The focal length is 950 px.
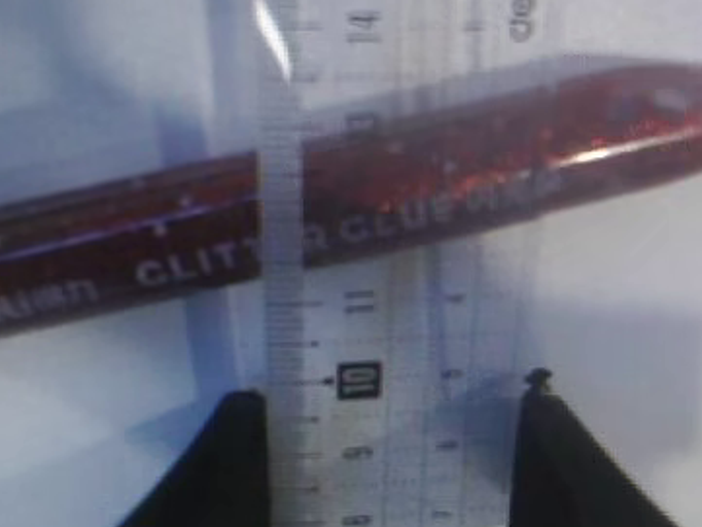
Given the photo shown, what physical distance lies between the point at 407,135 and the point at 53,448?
5.7 cm

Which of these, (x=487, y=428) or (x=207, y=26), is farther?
(x=487, y=428)

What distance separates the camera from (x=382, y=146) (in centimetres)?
9.9

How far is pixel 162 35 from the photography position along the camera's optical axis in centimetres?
10.0

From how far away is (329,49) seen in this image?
9.9cm

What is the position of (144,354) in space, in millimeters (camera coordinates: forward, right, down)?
(114, -24, 11)

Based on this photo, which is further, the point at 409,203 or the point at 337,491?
the point at 337,491

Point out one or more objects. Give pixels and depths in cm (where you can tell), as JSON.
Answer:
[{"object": "red glitter glue tube", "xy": [45, 286], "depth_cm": 9.8}, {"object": "clear ruler", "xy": [374, 72]}]

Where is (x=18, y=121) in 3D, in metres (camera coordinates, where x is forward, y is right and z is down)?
(0.102, -0.035, -0.015)

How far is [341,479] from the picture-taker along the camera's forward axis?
0.121 m

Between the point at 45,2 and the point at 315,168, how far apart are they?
0.106ft

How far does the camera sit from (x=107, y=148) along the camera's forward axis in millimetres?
104

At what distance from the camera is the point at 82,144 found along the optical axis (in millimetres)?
103

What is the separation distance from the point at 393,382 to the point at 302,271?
2.0 centimetres

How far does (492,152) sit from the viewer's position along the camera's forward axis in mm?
98

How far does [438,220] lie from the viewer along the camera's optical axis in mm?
100
